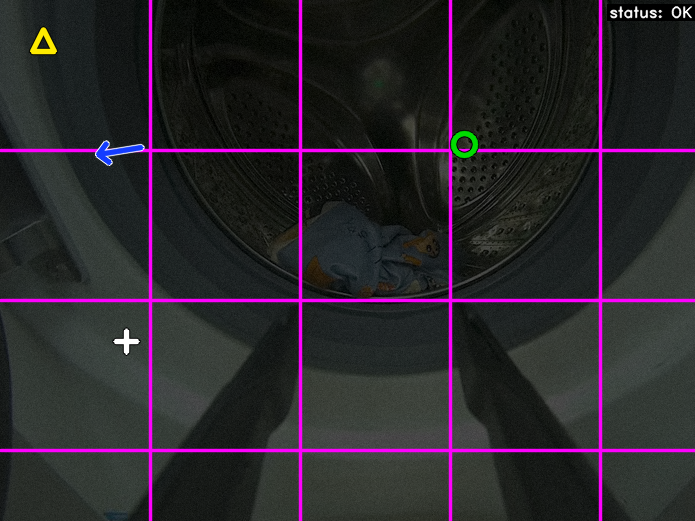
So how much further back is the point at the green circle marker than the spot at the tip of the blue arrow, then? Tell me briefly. Close to 339mm.
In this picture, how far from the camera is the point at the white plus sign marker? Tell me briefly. About 247mm from the camera.
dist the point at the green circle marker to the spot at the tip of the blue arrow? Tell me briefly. 464mm or so.
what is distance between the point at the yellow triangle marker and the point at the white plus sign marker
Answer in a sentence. That's roughly 171mm.
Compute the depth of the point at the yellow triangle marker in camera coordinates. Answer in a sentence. It's about 156mm away.
